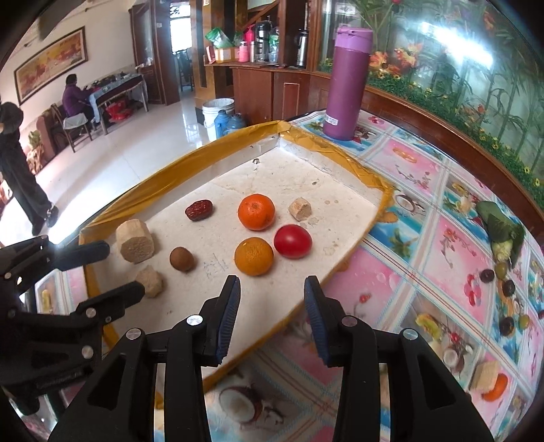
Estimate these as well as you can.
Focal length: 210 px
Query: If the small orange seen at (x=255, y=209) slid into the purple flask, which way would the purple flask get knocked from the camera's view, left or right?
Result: right
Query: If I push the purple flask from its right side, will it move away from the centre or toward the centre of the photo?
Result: toward the centre
